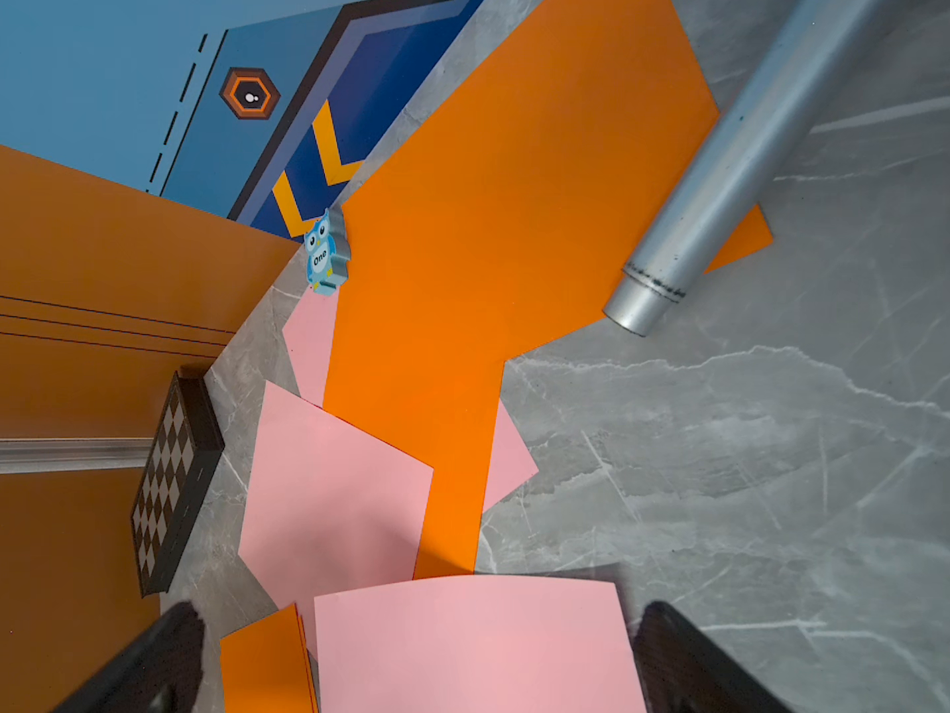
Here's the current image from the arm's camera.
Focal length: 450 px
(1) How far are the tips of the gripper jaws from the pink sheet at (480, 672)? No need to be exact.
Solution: Approximately 0.24m.
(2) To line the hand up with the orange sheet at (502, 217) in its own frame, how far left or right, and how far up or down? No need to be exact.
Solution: Right 0.05m; up 0.04m.
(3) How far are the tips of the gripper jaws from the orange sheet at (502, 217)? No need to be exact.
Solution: Approximately 0.27m.
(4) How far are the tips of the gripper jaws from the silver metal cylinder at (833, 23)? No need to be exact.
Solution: Approximately 0.24m.
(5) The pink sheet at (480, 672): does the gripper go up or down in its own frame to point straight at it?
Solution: Down.
